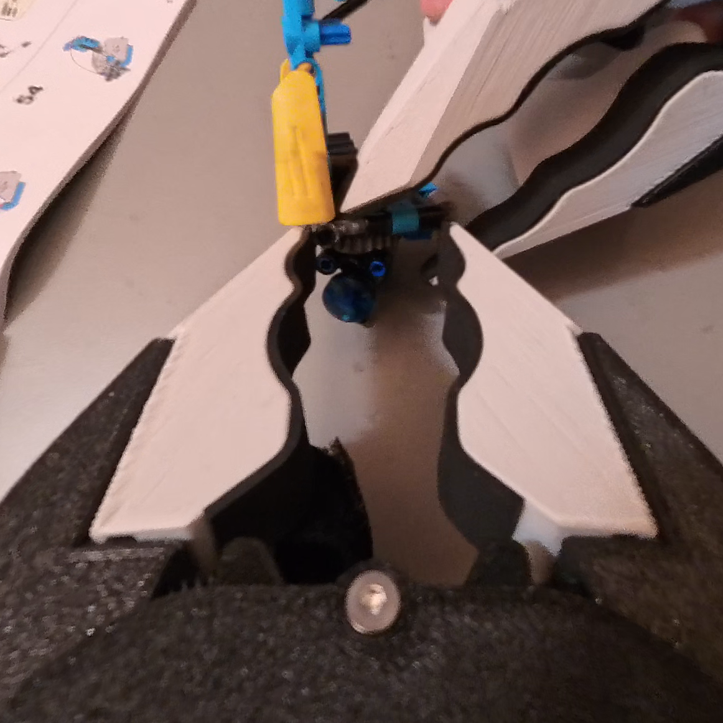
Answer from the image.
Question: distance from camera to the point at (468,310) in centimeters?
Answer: 10.0 centimeters

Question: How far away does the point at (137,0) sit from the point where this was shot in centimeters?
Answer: 22.6 centimeters

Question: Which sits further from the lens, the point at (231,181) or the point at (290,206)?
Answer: The point at (231,181)

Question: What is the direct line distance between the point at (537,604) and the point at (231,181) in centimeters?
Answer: 18.8 centimeters

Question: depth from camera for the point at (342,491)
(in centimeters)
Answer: 16.5 centimeters

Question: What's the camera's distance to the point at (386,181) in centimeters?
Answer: 12.0 centimeters

